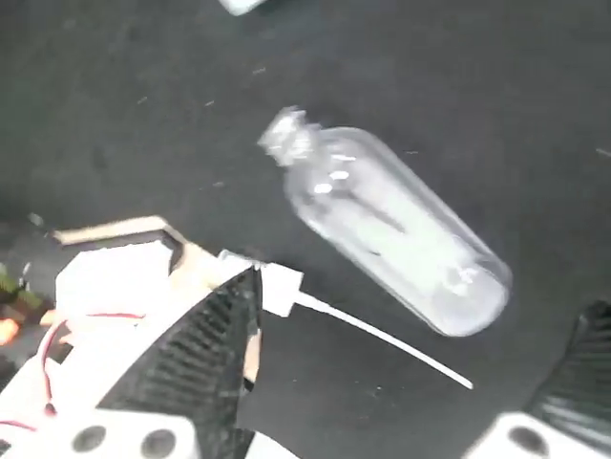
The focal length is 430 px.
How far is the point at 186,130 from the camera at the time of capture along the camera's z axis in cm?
18.4

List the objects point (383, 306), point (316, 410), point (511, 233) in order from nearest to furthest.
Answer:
point (511, 233) < point (383, 306) < point (316, 410)

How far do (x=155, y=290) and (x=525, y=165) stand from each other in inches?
7.17

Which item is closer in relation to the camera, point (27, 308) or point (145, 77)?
point (145, 77)

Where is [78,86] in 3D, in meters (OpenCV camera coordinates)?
(-0.092, -0.057, 0.180)

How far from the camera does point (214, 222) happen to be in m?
0.21

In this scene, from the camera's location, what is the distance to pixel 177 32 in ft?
0.54

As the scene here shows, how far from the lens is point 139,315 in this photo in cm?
22.8

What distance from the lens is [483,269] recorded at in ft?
0.65

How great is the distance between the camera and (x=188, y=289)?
22.6 cm

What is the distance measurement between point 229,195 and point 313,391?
132 mm

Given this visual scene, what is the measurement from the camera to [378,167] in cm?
18.1

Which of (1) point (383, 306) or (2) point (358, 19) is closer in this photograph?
(2) point (358, 19)

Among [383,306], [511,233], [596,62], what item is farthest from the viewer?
[383,306]

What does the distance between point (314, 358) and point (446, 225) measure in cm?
10.6

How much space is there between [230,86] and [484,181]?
4.38 inches

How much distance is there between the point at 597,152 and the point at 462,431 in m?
0.18

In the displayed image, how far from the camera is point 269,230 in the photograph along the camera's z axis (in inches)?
8.05

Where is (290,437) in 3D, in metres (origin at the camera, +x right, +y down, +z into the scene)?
(-0.006, 0.136, 0.280)

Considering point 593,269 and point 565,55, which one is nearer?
point 565,55

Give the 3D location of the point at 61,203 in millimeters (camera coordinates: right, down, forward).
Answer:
(-116, -11, 211)

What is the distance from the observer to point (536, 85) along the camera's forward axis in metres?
0.16

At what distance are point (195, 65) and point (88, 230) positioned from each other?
0.10 metres
